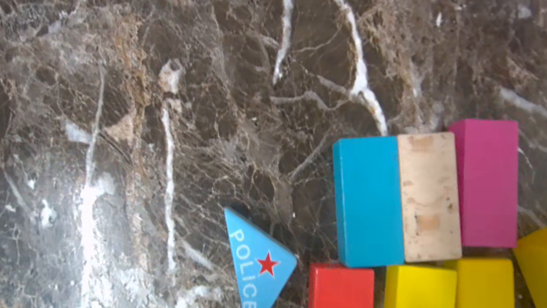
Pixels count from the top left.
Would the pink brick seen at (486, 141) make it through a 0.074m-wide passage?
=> Yes.
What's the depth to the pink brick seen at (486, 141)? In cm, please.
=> About 16cm from the camera.
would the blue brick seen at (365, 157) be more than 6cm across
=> No.
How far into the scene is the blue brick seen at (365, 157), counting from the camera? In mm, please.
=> Somewhere near 152mm.
